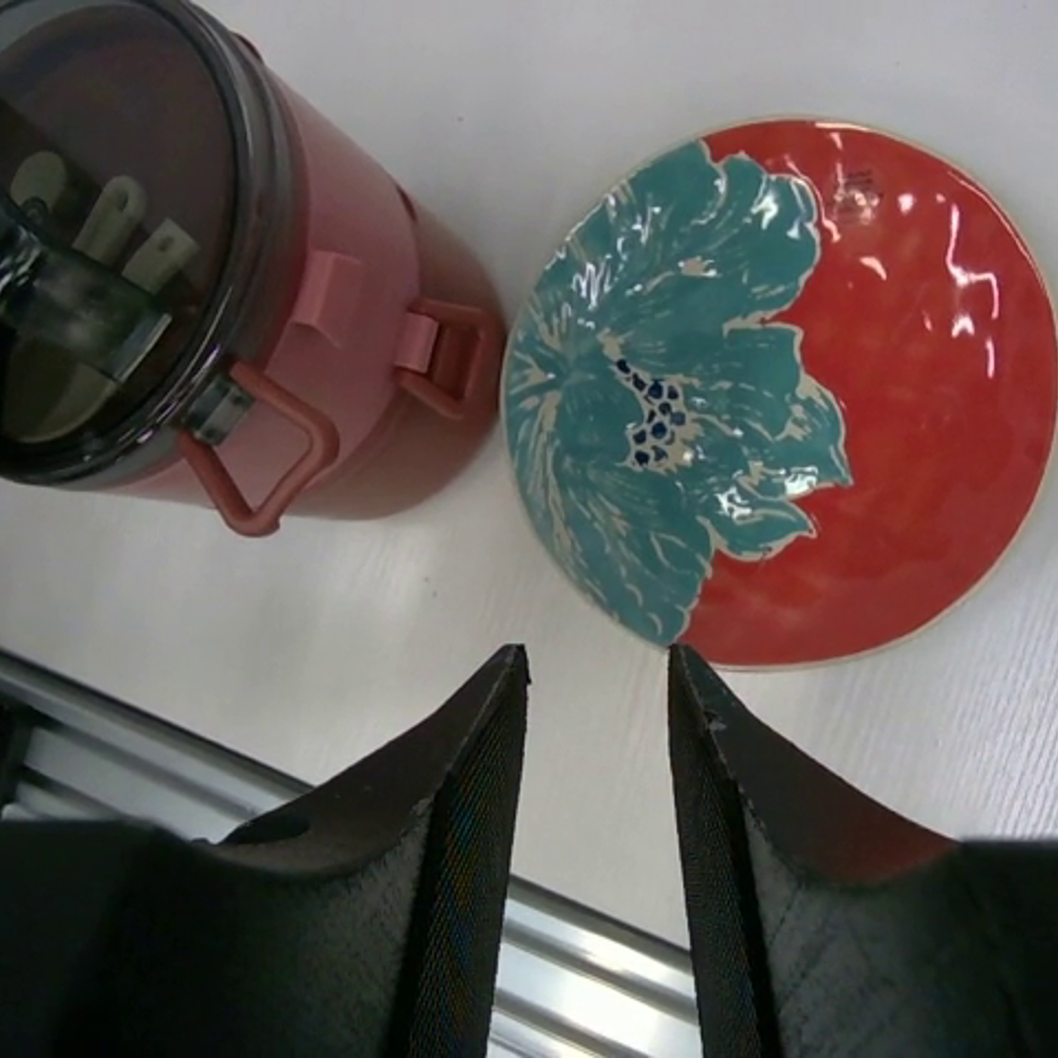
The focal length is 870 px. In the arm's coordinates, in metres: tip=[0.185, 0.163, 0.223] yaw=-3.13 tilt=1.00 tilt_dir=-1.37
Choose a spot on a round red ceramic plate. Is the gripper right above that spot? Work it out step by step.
Round red ceramic plate: at (781, 364)
Spot straight below the gripper: (738, 638)
Error right in the image ≈ 0.017 m
Error up in the image ≈ 0.109 m
Image right, in the arm's axes = (cos(yaw), sin(yaw)) = (cos(-3.13), sin(-3.13)) = (-1.000, -0.012)
Image up, in the arm's axes = (-sin(yaw), cos(yaw)) = (0.012, -1.000)
Move = error right × image right + error up × image up = 0.017 × (-1.000, -0.012) + 0.109 × (0.012, -1.000) = (-0.016, -0.109) m
Target = tip + move = (0.185, 0.163) + (-0.016, -0.109) = (0.169, 0.054) m
Distance to move = √((-0.016)² + (-0.109)²) = 0.110 m
Lined up (within 0.02 m)? 0.110 ≥ 0.02, so no
